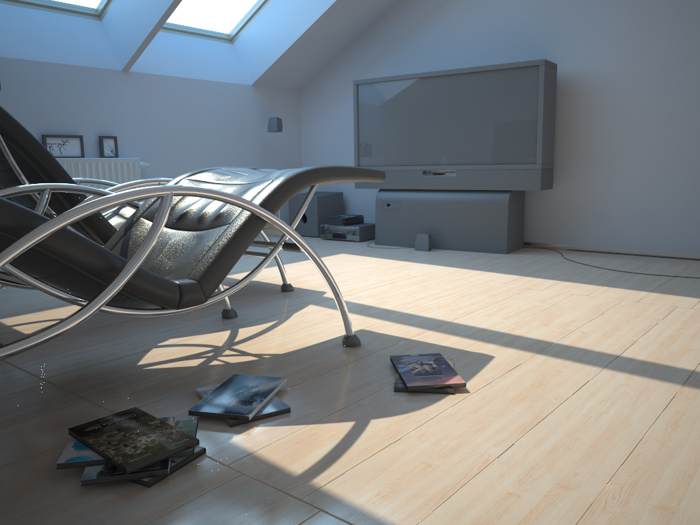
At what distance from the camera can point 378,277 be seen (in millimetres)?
3856

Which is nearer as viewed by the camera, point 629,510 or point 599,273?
point 629,510

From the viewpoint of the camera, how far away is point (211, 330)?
2693 mm

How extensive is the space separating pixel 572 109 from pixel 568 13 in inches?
28.6

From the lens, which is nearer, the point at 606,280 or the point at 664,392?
the point at 664,392

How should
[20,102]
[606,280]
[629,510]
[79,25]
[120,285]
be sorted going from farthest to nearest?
1. [79,25]
2. [20,102]
3. [606,280]
4. [120,285]
5. [629,510]

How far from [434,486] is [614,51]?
162 inches

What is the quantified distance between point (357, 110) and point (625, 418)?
13.6 feet

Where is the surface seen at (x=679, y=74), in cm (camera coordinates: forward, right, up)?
(423, 229, 131)

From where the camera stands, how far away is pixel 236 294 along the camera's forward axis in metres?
3.42

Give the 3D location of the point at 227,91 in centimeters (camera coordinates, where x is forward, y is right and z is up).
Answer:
(577, -117, 162)

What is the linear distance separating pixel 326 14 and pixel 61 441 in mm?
4591

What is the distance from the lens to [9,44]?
4.34 m

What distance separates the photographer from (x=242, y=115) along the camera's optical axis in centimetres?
594

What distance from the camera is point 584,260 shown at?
439 centimetres

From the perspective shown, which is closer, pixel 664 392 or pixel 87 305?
pixel 87 305

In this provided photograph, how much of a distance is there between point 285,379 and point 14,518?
881 millimetres

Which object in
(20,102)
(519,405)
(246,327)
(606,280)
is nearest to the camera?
(519,405)

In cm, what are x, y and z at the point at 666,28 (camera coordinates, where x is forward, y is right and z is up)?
(424, 222, 164)

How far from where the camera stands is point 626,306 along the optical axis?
118 inches

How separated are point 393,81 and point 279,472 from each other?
14.0ft

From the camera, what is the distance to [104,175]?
188 inches

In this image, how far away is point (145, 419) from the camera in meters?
1.61
